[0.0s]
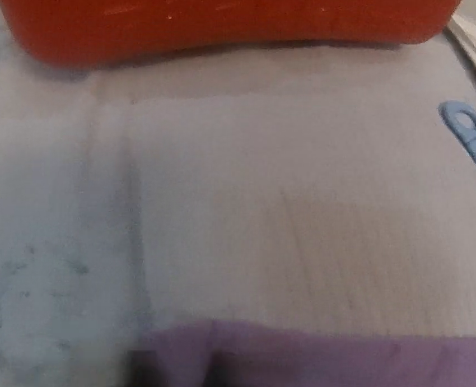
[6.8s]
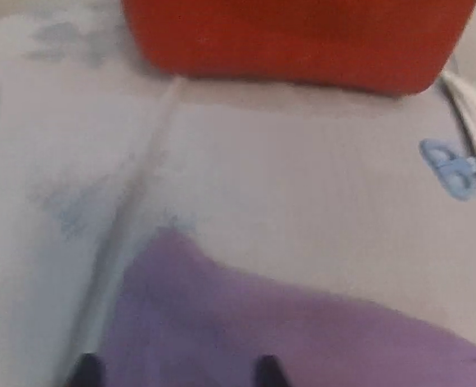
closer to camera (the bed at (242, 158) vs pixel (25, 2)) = The bed at (242, 158)
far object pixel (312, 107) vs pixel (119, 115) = Pixel (312, 107)
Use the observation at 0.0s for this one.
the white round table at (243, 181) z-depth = 159 millimeters
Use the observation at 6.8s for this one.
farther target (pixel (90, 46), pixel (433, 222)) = Pixel (90, 46)
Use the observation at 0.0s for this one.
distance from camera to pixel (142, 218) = 143 millimeters
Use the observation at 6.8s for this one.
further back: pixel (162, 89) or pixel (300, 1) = Pixel (162, 89)
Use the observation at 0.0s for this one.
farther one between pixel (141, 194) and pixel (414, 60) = Pixel (414, 60)
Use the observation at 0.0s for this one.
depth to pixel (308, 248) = 149 millimeters
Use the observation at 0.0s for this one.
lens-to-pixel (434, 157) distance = 195 millimeters
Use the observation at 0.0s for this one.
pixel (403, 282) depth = 150 millimeters
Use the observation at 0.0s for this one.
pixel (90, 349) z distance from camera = 113 millimeters
